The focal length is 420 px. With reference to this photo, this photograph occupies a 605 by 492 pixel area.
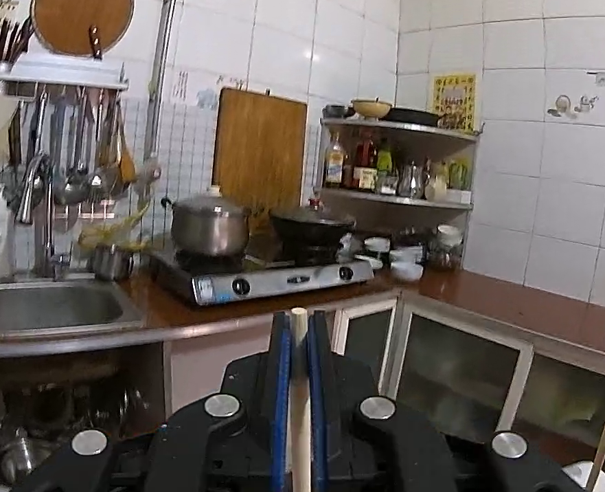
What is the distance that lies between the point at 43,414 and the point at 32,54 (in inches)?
45.92

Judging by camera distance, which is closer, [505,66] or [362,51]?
[505,66]

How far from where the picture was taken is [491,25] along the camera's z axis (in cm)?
172.0

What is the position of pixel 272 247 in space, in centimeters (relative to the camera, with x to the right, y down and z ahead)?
(-10.8, 0.6, 155.7)

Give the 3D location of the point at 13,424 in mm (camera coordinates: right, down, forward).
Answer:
(-957, 613, 1083)

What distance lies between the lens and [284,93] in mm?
1751

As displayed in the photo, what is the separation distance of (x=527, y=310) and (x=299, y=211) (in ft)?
3.002

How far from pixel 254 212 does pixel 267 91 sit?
511 mm

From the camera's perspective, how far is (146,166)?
1374mm

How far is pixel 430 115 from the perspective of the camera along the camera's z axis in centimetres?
179.7

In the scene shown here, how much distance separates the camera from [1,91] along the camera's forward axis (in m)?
0.970

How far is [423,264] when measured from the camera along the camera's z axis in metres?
1.982

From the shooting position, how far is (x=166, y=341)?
38.81 inches

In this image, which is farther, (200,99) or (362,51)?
(362,51)

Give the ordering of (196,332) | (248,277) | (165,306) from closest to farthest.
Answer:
(196,332) < (165,306) < (248,277)

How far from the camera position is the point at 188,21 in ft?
4.576

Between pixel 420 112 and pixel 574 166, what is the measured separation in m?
0.736

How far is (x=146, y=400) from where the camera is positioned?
1.117m

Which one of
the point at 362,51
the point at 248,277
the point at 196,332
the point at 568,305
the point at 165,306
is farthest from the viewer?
the point at 362,51

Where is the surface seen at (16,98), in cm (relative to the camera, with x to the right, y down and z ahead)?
(-85.2, -42.5, 99.7)

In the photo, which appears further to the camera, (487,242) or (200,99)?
(487,242)

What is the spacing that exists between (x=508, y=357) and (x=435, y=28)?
1.682 meters

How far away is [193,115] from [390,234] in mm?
1169
